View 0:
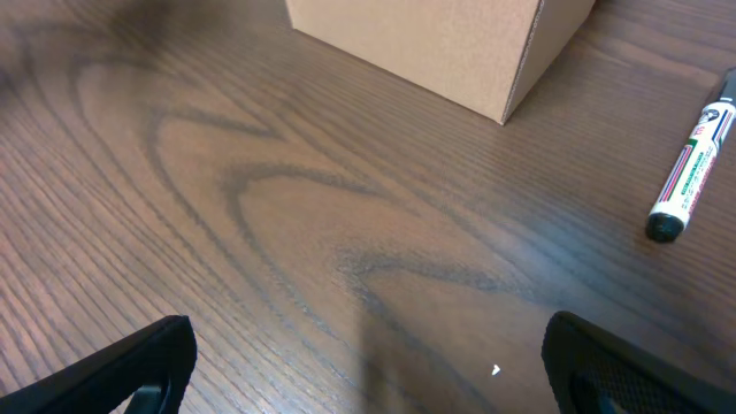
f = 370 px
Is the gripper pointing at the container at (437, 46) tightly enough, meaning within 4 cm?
No.
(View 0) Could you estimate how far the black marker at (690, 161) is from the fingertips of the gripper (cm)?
21
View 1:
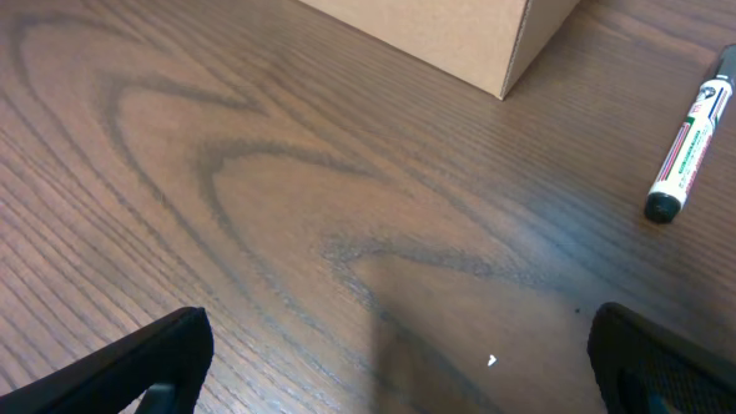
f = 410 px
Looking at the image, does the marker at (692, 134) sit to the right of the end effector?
Yes.
